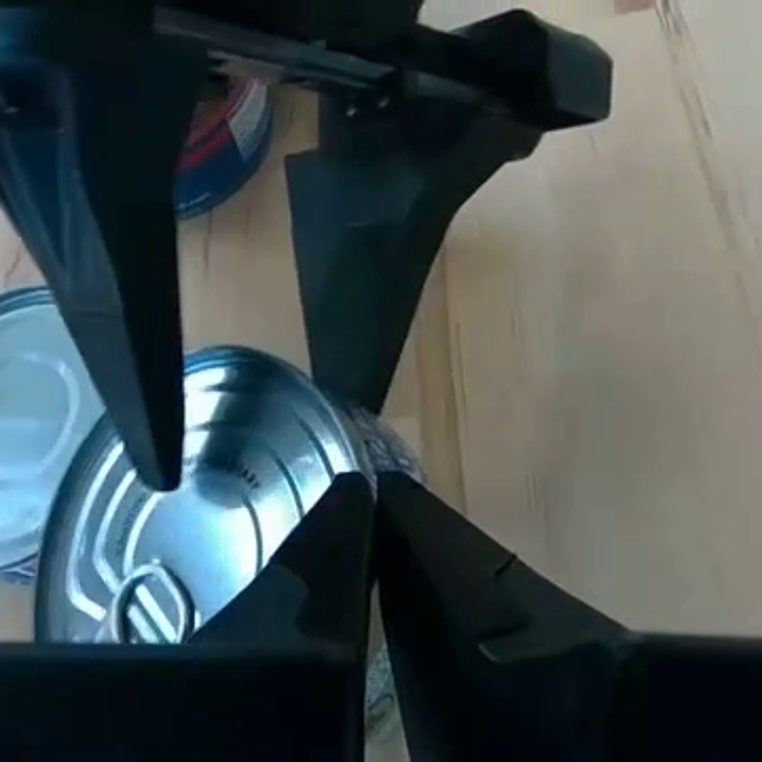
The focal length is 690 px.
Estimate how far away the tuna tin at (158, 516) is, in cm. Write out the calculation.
True size: about 7.2 cm
Endpoints: (36, 622), (312, 384)
Apparent size = sqrt((312 - 36)^2 + (622 - 384)^2) = 364 px
Depth = focal length * true size / apparent size = 690 * 7.2 / 364 = 13.6 cm
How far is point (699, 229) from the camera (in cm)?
19.6
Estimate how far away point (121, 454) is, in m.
0.14
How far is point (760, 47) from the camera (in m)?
0.22
